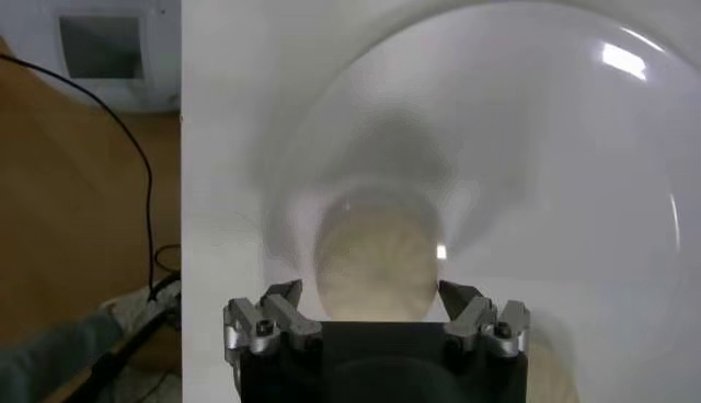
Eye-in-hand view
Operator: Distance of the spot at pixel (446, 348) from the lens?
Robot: I'd estimate 149 mm.
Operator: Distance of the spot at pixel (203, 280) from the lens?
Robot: I'd estimate 264 mm.
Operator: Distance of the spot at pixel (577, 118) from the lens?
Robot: I'd estimate 233 mm.
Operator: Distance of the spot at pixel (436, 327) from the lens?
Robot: I'd estimate 161 mm.
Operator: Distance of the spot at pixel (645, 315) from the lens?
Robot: I'd estimate 250 mm.
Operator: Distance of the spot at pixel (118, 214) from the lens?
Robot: I'd estimate 994 mm.
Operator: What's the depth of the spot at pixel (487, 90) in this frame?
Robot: That's 233 mm.
